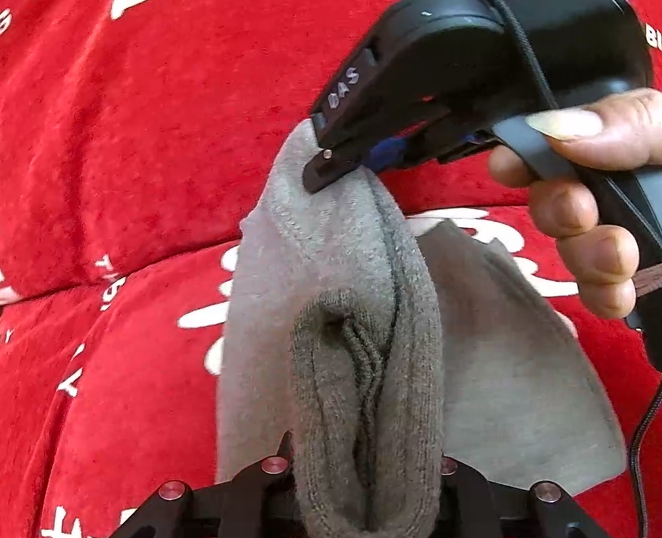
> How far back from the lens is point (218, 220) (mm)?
Roughly 357 mm
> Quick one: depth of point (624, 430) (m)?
Roughly 0.161 m
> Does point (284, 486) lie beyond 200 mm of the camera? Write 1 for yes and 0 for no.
0
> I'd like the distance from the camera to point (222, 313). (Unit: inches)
Roughly 12.1 in
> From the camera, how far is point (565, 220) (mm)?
Roughly 90 mm
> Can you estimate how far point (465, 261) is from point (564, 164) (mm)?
Roughly 204 mm
